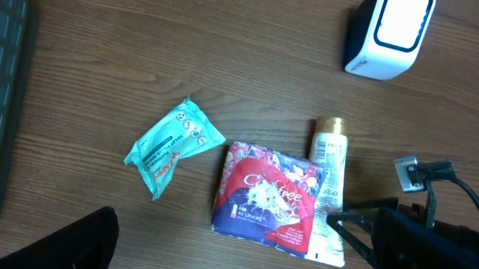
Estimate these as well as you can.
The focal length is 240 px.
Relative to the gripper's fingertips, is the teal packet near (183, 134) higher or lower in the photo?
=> higher
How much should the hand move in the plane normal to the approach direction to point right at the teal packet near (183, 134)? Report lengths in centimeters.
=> 7.6 centimeters to the left and 7.2 centimeters down
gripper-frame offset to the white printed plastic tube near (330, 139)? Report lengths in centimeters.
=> 12.7 centimeters to the right, 8.2 centimeters down and 23.2 centimeters forward
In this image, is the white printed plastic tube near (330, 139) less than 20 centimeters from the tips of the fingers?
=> nope
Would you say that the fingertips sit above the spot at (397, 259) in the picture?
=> yep
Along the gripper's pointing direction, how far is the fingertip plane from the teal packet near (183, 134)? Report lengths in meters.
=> 0.226 meters
